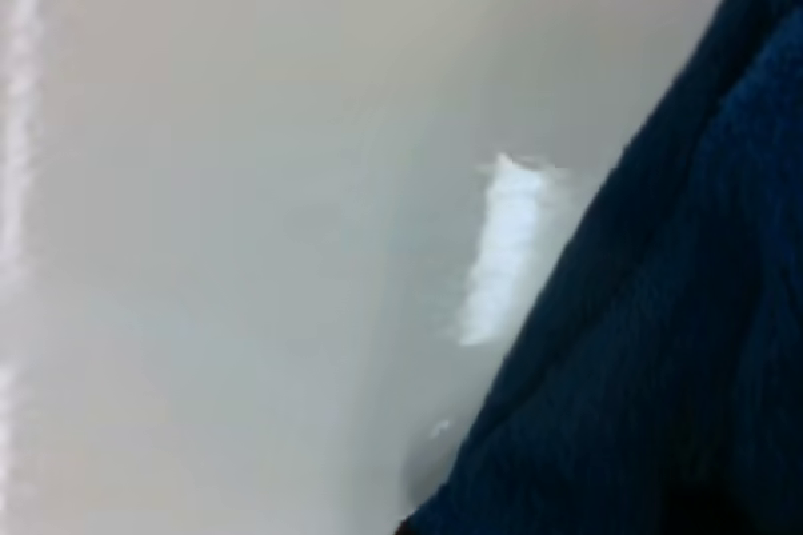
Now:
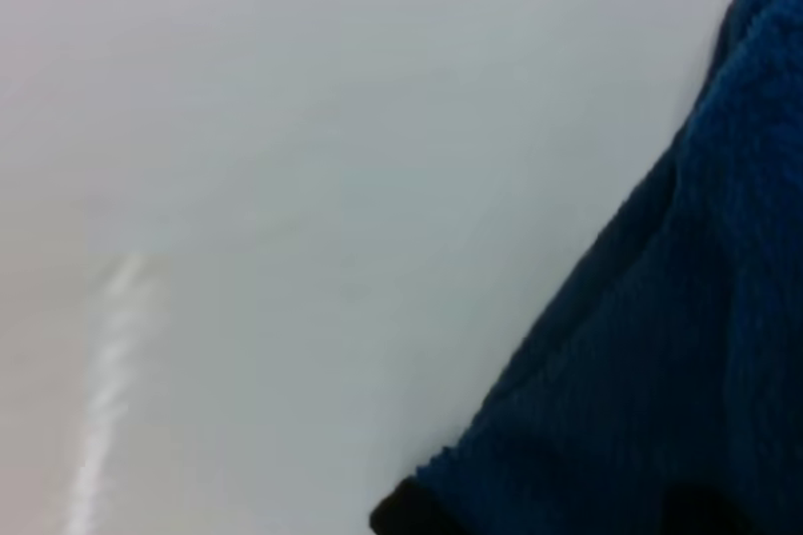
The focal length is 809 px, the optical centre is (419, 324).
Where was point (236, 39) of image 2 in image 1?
out of view
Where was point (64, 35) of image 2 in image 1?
out of view
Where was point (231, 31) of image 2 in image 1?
out of view
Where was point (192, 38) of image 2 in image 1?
out of view
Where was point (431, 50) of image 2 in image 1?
out of view
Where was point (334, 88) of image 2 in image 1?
out of view
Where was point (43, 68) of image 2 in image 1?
out of view
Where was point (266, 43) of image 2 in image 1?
out of view
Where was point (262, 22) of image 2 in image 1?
out of view
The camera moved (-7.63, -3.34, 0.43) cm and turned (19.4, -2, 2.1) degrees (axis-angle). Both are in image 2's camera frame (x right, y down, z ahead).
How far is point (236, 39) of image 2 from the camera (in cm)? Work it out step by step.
Same point in image 1: out of view, so can't triangulate
Depth ≈ 15.0 cm
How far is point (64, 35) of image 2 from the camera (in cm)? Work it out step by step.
Same point in image 1: out of view, so can't triangulate
Depth ≈ 15.6 cm
